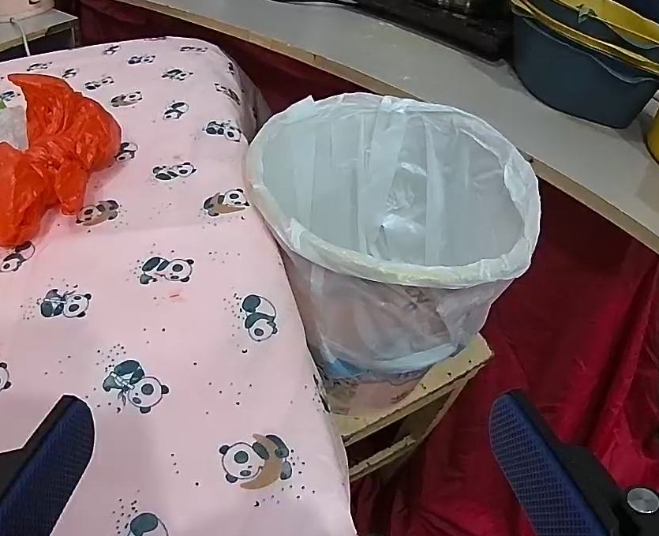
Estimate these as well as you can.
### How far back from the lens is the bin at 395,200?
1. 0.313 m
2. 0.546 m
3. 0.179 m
2

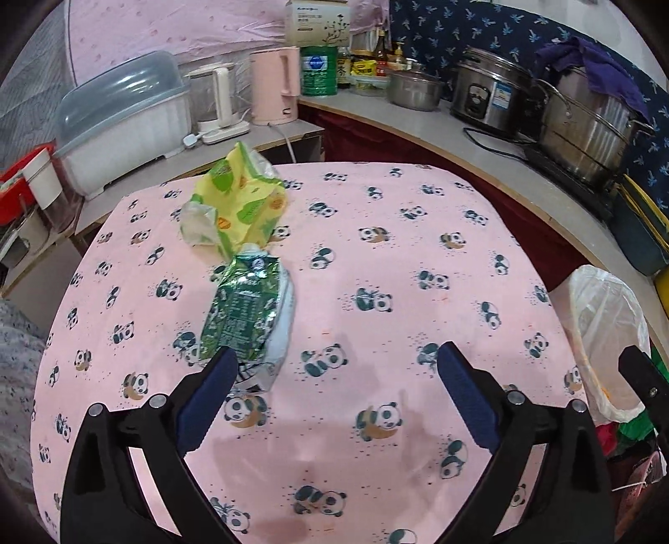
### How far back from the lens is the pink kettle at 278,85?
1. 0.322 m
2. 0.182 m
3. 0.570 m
3

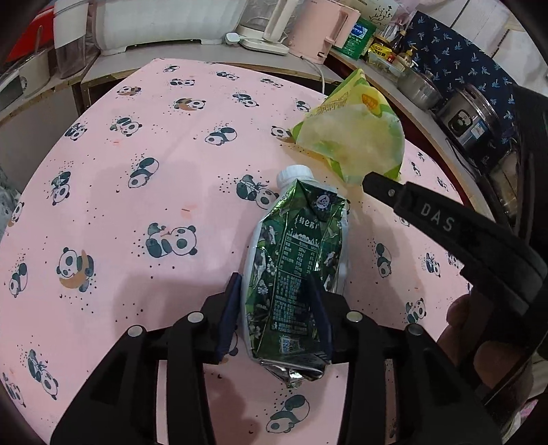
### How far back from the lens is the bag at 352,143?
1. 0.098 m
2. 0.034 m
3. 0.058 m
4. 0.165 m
4

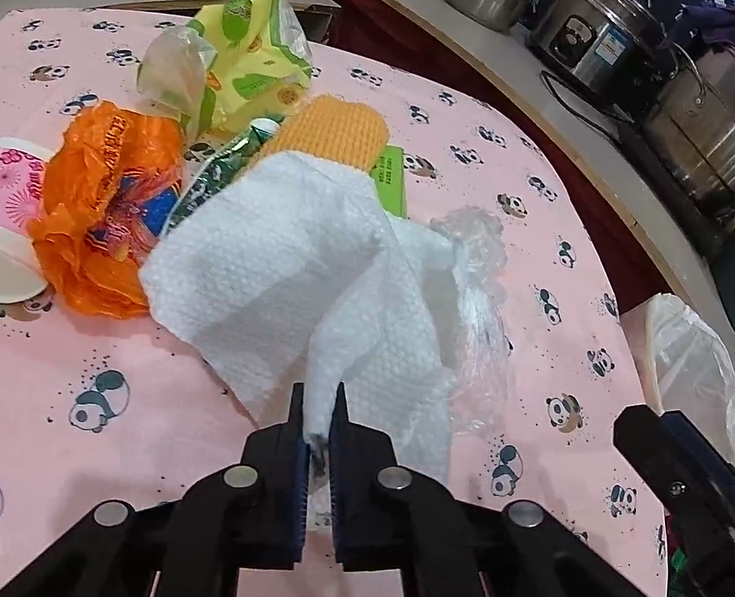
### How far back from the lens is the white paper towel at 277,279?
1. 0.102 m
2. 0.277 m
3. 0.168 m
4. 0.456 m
3

